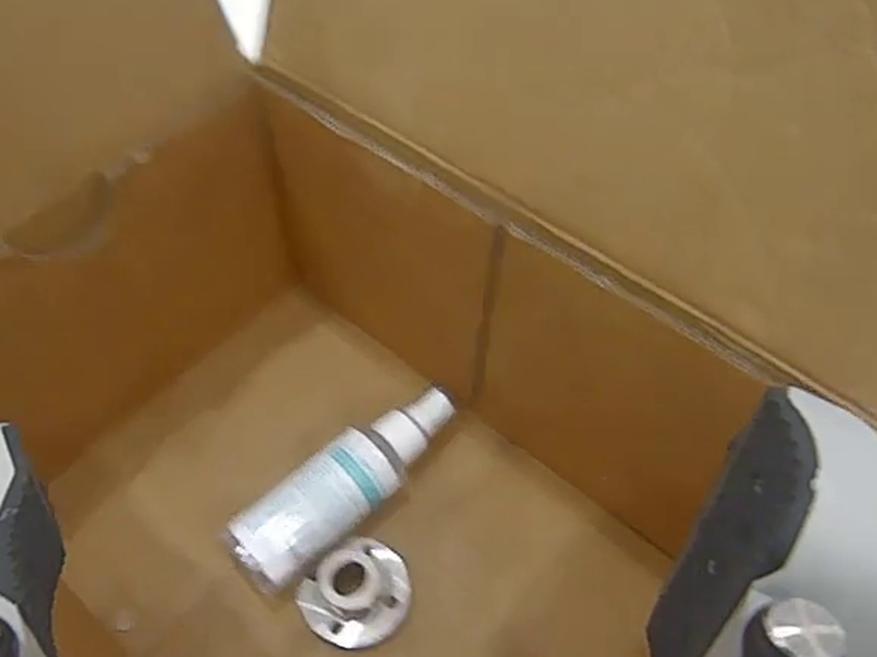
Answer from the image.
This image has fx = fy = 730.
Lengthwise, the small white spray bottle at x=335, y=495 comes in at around 5.4 inches.
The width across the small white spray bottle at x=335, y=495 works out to 1.6 inches.
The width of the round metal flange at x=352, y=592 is 2.2 inches.
